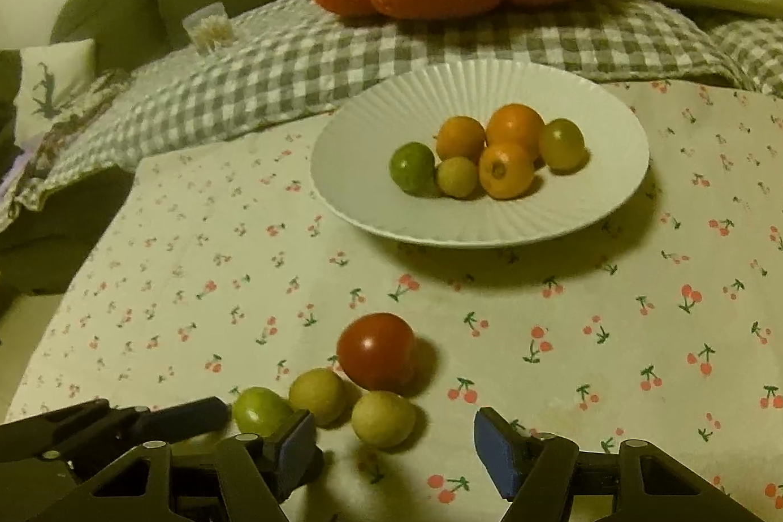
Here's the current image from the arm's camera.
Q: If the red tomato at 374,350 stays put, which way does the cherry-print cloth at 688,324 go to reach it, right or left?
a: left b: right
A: a: left
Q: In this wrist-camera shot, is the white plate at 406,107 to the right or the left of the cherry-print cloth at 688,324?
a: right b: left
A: b: left
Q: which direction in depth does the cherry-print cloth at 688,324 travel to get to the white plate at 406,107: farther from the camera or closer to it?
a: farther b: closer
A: a: farther
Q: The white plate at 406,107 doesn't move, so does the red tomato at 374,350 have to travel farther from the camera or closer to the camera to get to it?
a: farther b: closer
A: a: farther
